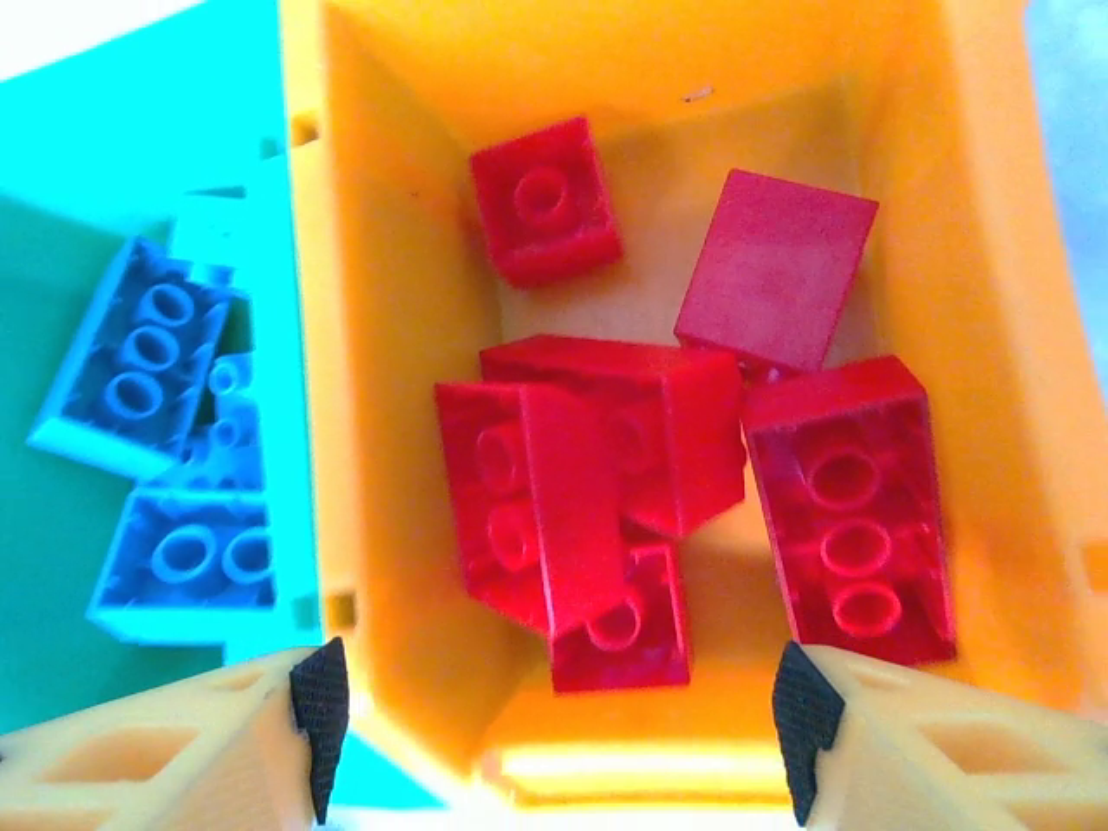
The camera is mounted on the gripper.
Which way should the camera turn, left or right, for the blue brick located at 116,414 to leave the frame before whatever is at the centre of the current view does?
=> right
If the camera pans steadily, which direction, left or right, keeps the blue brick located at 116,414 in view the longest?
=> left
